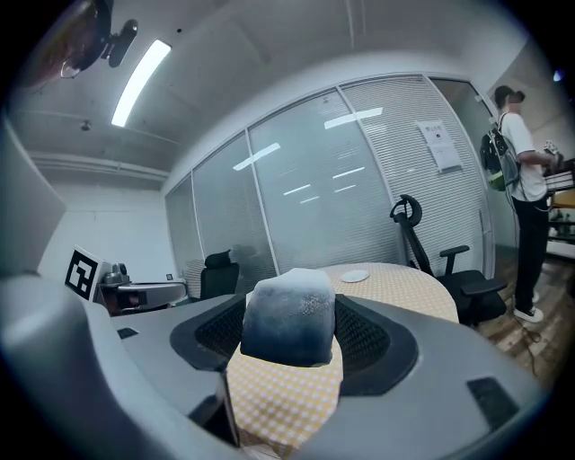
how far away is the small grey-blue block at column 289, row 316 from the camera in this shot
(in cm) 8 centimeters
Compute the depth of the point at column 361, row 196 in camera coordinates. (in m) 0.97 meters
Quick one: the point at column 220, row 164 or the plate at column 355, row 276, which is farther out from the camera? The point at column 220, row 164
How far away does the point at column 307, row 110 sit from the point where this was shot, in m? 1.07 meters
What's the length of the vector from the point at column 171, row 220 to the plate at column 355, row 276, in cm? 281 centimeters
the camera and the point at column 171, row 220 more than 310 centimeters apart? No
